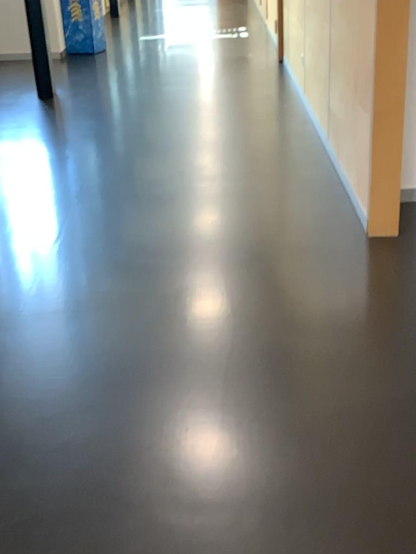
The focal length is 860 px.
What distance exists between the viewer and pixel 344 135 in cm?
491

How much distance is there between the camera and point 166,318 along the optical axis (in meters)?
3.54

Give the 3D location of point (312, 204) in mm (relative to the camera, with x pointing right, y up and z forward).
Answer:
(578, 403, 4802)

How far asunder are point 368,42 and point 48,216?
1.95 meters

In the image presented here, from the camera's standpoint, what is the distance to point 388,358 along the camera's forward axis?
3.16 metres

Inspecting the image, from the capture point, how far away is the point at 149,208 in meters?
4.85

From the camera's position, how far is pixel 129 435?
2.76 m

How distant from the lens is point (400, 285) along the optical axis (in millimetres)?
3755

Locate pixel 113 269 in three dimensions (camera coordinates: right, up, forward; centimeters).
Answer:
(-44, 3, 404)

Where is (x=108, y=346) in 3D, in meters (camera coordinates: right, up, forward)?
(-0.38, -0.27, 3.33)

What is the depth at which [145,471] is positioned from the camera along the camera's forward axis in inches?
102

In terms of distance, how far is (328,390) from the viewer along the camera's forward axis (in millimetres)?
2962

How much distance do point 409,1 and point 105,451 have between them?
9.25 feet

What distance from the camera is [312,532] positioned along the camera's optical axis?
2279 millimetres
